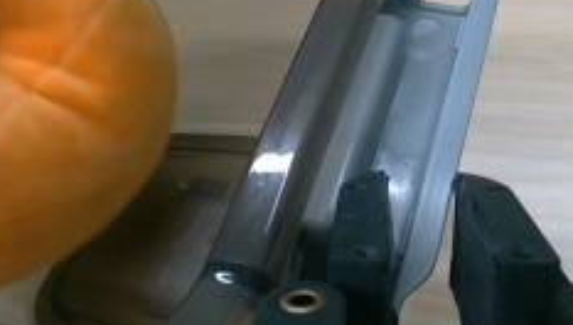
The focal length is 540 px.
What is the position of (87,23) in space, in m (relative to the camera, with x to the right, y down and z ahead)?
(-0.052, -0.037, 0.154)

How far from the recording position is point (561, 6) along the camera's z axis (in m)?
0.25

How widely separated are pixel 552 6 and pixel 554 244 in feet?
0.44

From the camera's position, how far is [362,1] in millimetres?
125

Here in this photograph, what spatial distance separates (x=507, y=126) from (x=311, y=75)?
14.7cm

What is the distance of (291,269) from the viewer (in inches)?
3.95

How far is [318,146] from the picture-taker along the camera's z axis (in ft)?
0.35

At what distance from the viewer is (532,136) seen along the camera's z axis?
0.22 meters

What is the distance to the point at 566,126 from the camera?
0.702ft

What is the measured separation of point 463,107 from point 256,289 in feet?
0.25

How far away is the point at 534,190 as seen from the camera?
0.20 metres

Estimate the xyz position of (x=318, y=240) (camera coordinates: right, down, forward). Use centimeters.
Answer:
(0.7, 1.5, 10.5)

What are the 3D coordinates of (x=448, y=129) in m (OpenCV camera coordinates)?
(0.041, -0.008, 0.131)

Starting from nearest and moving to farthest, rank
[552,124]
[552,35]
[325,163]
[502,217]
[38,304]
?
[502,217]
[325,163]
[552,124]
[552,35]
[38,304]

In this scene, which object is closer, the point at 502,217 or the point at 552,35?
the point at 502,217

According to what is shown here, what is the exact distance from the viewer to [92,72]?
154mm

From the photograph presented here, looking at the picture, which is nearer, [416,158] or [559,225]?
[416,158]

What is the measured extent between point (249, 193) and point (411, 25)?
0.09m

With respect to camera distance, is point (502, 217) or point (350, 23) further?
point (350, 23)

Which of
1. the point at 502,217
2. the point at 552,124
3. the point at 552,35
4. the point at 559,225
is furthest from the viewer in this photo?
the point at 552,35

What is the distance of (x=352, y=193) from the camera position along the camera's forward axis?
3.78 inches

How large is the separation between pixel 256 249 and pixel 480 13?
10.6 centimetres
